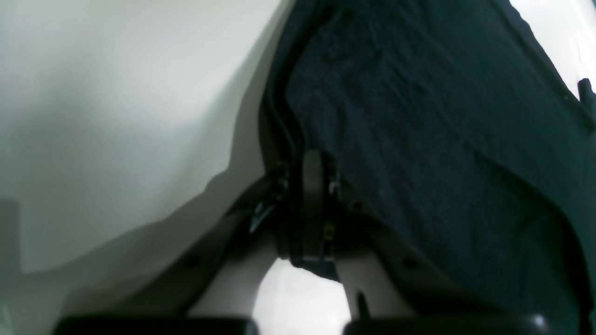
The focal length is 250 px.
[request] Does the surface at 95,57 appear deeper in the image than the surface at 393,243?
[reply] Yes.
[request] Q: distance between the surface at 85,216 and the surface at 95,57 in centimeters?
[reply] About 6.9 cm.
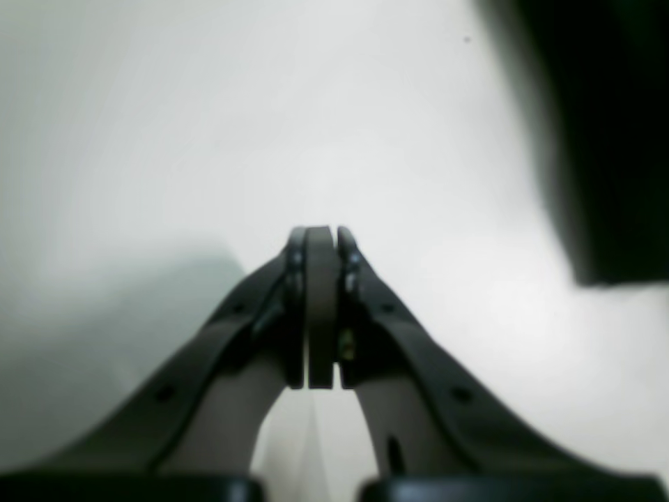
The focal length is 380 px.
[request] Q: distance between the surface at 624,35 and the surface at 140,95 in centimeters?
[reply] About 22.3 cm.
